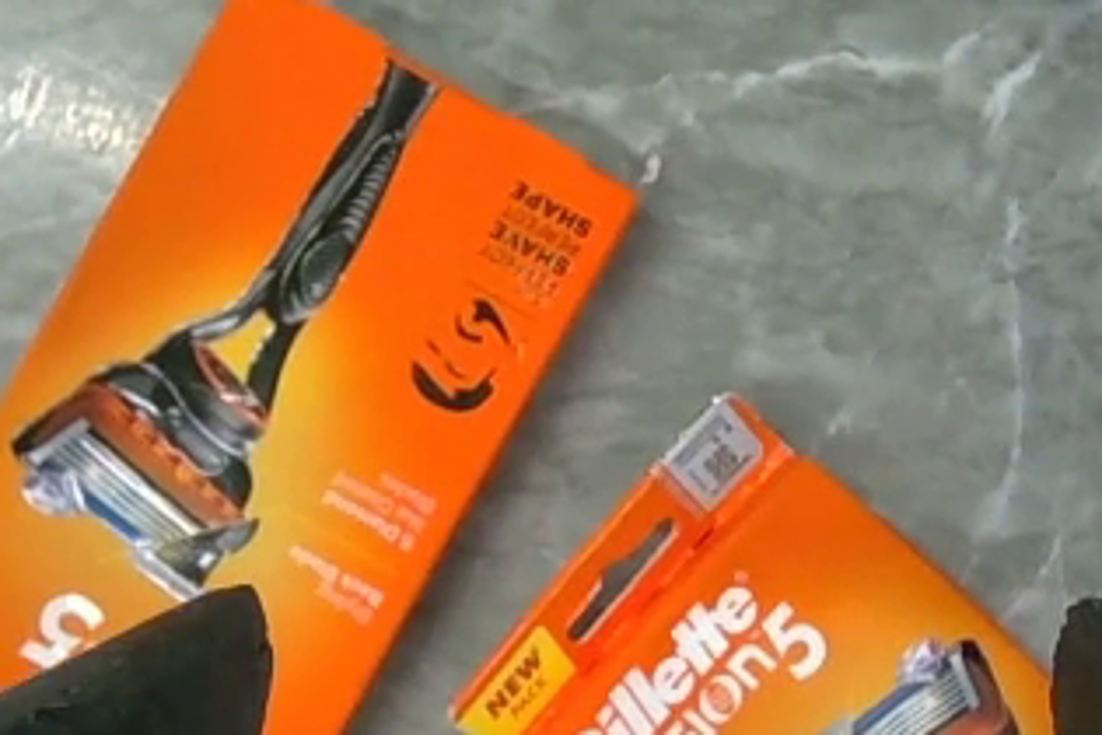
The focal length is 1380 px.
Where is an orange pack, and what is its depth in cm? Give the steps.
Position in the image: (309, 320)
Edge pixels: (29, 351), (426, 575)
Apparent span = √((426 - 29)² + (575 - 351)²) = 456 px
Actual span ≈ 9.8 cm
Depth = focal length × actual span / apparent span = 1380 × 9.8 / 456 = 29.7 cm
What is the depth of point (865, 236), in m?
0.341
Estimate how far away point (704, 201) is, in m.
0.336
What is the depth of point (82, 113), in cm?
31.8
